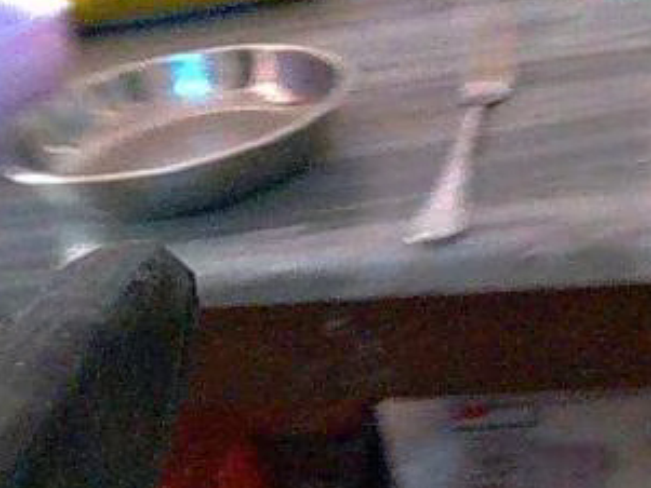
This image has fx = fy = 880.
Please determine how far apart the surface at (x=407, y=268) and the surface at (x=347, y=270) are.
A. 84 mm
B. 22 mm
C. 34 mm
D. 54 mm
B
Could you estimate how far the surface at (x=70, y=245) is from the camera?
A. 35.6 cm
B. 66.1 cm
A
